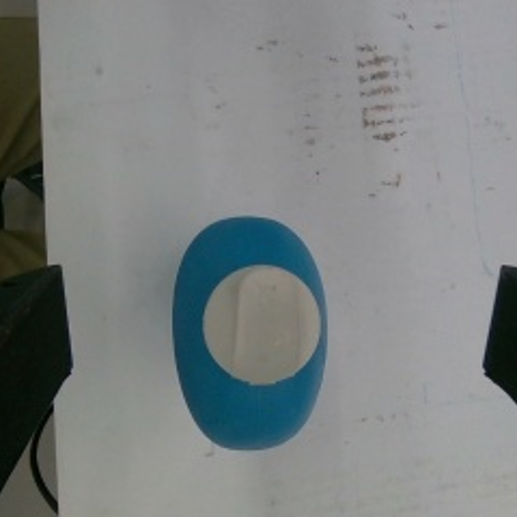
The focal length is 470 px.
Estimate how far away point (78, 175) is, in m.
0.320
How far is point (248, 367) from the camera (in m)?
0.127
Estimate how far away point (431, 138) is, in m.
0.338
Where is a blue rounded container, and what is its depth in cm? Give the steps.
Location: (250, 414)
Edges: (249, 218), (249, 449)
Span in pixels = 449 - 218 = 231 px
Physical span ≈ 8.0 cm
Distance from the camera = focal length × physical span / span in pixels = 470 × 8.0 / 231 = 16.3 cm
